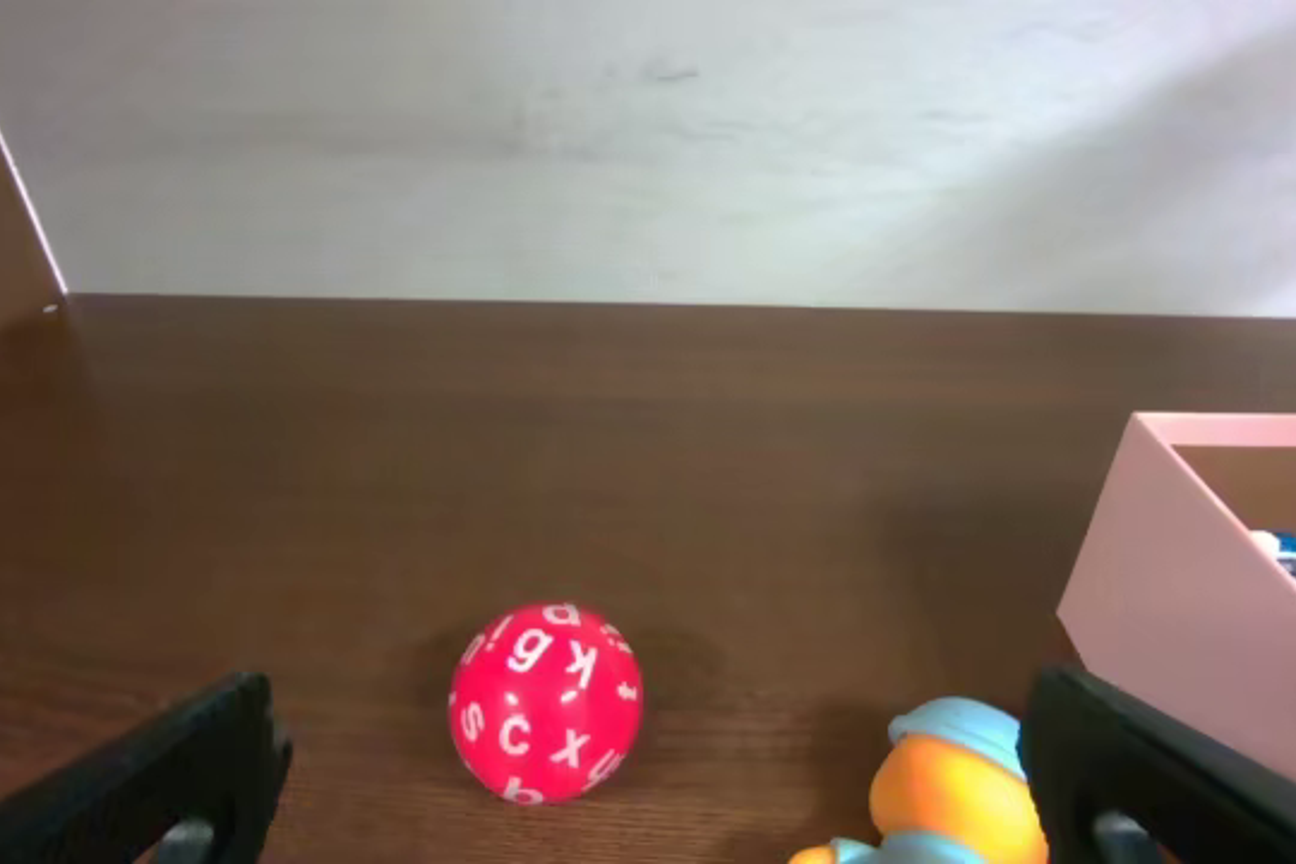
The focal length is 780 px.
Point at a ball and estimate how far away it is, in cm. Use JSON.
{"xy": [548, 675], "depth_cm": 23.0}
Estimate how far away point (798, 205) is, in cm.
57.1
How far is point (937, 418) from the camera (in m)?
0.468
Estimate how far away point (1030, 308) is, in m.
0.599
